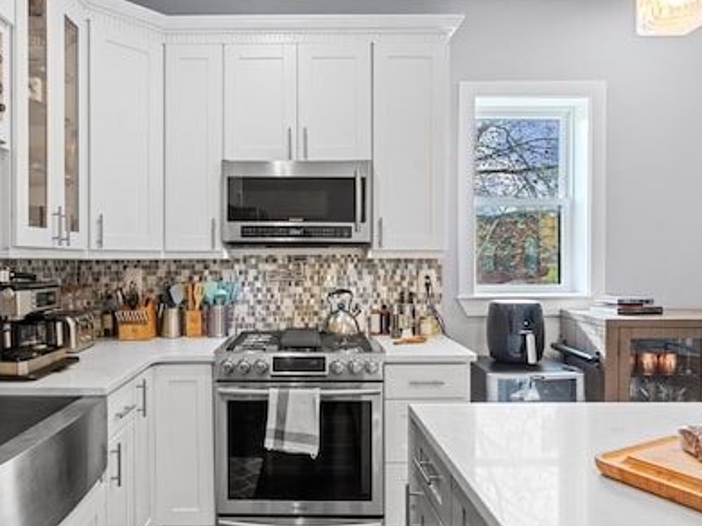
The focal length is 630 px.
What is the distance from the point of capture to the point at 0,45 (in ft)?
6.76

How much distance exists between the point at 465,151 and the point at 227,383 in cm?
190

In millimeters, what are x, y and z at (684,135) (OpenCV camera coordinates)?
(1883, -721, 3870)

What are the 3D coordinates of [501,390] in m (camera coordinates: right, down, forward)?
(0.75, 0.65, 3.27)

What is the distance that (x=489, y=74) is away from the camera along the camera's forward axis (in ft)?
12.2

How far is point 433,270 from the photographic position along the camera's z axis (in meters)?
3.62

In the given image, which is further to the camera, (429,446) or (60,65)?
(60,65)

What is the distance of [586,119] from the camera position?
3.80m

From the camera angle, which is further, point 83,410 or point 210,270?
point 210,270

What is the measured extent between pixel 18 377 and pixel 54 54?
131 cm

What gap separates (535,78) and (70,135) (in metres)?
2.56

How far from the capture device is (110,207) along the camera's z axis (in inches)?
114

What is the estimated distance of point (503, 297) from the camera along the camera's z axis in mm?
3747

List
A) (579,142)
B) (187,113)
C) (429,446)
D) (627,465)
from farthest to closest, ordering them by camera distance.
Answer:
(579,142)
(187,113)
(429,446)
(627,465)

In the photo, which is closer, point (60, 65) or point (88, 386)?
point (88, 386)

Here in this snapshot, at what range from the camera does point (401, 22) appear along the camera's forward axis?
3240 mm

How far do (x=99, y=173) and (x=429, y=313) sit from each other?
1.91m

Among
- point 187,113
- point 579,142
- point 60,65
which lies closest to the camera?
point 60,65

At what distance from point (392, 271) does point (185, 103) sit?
4.70ft

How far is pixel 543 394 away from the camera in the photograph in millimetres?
3301

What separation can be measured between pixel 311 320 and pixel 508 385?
42.6 inches

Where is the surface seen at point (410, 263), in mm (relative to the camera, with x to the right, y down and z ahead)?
(321, 3, 3597)

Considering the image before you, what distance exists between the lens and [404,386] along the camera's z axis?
290cm
